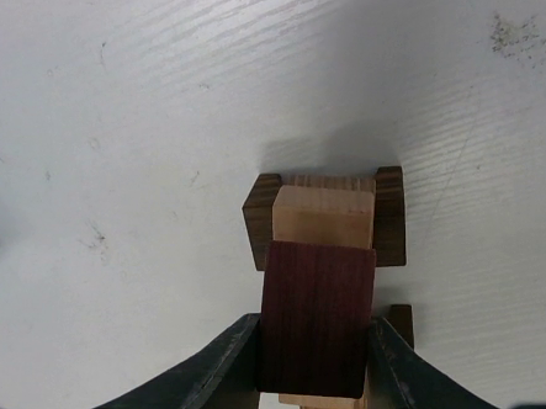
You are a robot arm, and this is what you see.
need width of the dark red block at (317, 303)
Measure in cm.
That'd be about 3.0cm.
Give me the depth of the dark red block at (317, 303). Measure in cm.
The dark red block at (317, 303) sits about 13.4cm away.
